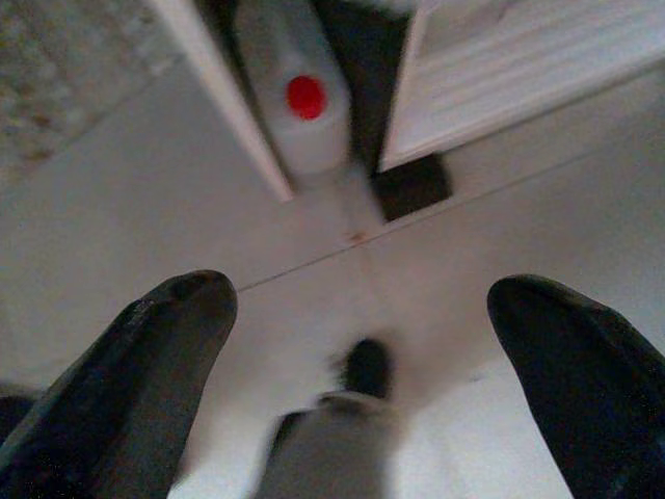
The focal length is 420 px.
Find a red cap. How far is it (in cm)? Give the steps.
Location: (306, 94)
Edge pixels: (306, 76), (306, 119)
Size in the image = 119 − 76 = 43 px
True size ≈ 3.9 cm
Distance = focal length × true size / size in the image = 420 × 3.9 / 43 = 38.1 cm
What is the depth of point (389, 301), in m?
0.60
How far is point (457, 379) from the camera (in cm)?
58.5
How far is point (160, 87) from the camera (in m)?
0.67
